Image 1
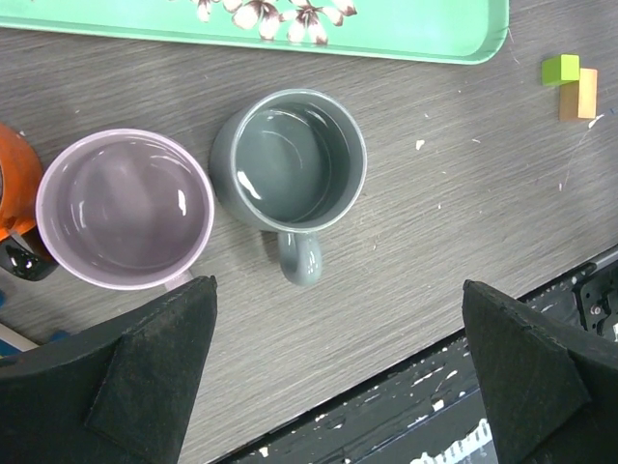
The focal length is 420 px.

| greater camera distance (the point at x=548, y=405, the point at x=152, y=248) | The point at x=152, y=248 |
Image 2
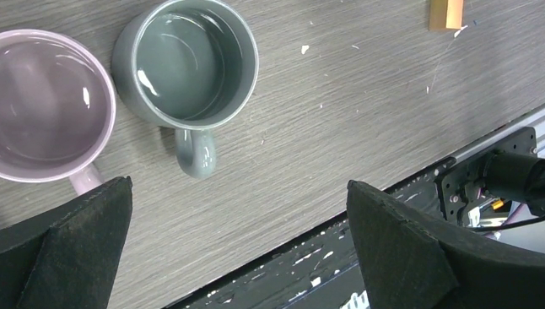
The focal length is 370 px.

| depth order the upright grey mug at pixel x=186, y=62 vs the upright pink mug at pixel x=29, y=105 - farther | The upright grey mug |
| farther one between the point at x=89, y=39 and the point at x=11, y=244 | The point at x=89, y=39 |
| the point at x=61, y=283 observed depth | 8.8 centimeters |
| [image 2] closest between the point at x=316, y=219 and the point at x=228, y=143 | The point at x=228, y=143 |
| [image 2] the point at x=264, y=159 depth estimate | 37.5 centimeters |
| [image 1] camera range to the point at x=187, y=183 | 32.9 centimeters |
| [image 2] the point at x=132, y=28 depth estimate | 24.1 centimeters |
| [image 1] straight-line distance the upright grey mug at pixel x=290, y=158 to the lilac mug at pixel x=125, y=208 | 13.0 centimeters |
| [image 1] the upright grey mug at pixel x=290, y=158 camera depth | 34.8 centimeters |
